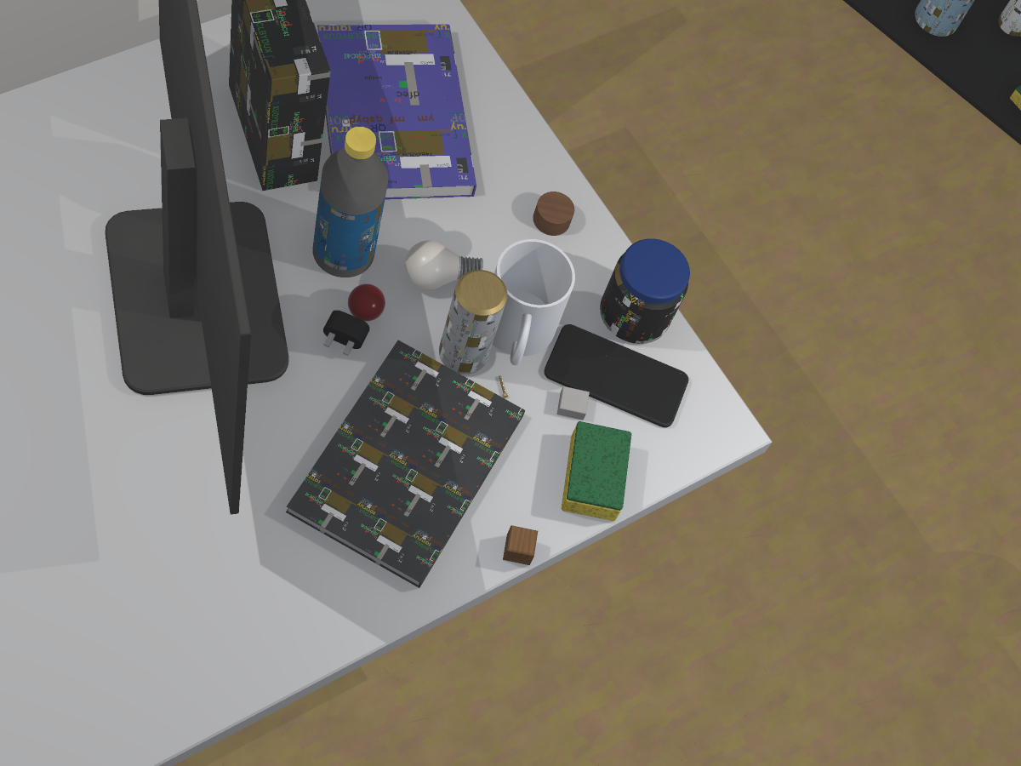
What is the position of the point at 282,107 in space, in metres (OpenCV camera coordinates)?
(-0.234, -0.282, 1.711)

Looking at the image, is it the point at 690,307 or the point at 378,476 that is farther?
the point at 690,307

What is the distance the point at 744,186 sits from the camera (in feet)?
9.972

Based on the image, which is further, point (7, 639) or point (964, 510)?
point (964, 510)

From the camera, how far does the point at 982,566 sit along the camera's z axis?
2.759 metres

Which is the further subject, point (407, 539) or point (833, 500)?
point (833, 500)

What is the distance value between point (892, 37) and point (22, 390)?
6.962 feet

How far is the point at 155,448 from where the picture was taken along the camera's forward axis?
1.674 meters

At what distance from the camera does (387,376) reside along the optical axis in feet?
5.707

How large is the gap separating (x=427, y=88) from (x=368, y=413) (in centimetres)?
42.1

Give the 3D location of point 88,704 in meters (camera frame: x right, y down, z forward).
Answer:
(-0.391, 0.298, 1.545)

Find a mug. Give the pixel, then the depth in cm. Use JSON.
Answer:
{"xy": [534, 284], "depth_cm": 181.2}

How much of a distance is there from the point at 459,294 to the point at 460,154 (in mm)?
273

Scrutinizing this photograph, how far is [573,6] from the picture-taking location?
3.169 meters

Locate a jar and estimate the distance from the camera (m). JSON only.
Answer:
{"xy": [645, 291], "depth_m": 1.740}

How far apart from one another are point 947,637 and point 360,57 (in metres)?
1.407

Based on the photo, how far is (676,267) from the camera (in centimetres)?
176.1

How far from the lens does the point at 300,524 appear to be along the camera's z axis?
65.47 inches

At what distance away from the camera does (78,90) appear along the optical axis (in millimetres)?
1856
